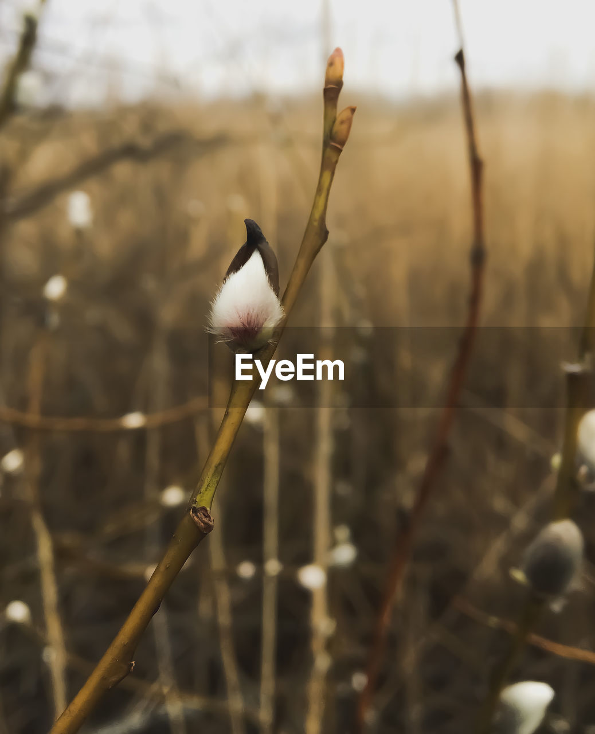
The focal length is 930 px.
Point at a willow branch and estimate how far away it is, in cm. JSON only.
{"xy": [45, 536], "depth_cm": 25.1}
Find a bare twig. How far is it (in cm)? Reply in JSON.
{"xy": [445, 418], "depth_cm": 18.9}
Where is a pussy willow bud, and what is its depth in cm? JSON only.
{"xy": [248, 296], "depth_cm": 13.4}
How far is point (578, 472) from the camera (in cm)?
16.0
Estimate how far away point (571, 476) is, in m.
0.16
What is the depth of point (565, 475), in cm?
15.9
